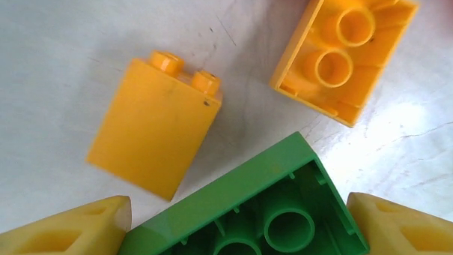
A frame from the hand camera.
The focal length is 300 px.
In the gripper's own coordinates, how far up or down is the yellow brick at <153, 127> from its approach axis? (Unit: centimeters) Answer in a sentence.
The up/down offset of the yellow brick at <153, 127> from the tool axis, in gripper coordinates, is 2.3 cm up.
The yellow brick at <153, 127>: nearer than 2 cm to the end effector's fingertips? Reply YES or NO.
NO
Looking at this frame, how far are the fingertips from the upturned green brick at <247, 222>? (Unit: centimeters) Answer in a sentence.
The upturned green brick at <247, 222> is located 1.1 cm from the end effector's fingertips.
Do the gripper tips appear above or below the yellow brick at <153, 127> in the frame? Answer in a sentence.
In the frame, the gripper tips are below the yellow brick at <153, 127>.
